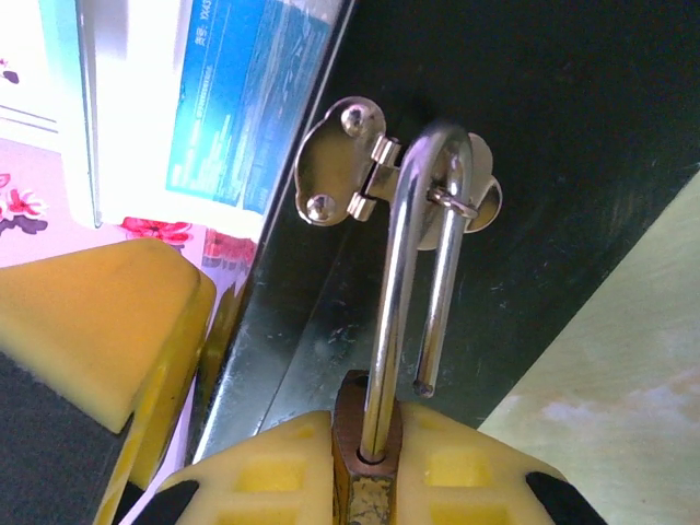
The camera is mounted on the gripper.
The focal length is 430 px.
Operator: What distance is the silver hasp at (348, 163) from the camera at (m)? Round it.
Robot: 0.08
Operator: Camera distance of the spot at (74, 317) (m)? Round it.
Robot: 0.07
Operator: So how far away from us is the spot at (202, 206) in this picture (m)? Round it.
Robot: 0.36
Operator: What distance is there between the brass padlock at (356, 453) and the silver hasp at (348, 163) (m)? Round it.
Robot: 0.05
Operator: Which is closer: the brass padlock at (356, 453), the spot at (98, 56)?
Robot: brass padlock at (356, 453)
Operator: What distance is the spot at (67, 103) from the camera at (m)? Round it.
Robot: 0.23
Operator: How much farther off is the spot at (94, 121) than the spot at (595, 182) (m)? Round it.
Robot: 0.15
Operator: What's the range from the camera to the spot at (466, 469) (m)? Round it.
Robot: 0.07
